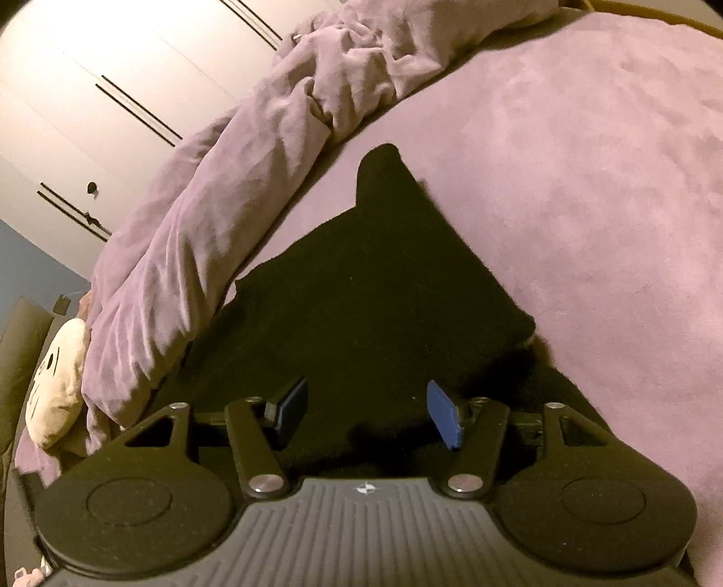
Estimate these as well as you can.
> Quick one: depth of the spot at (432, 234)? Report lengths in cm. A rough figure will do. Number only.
19
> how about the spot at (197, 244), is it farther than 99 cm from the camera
No
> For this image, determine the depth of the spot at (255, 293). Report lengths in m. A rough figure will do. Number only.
0.35
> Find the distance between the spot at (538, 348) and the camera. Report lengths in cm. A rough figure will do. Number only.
16
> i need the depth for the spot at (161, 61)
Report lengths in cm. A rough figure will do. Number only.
117
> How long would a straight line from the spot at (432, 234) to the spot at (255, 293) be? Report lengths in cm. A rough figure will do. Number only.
23
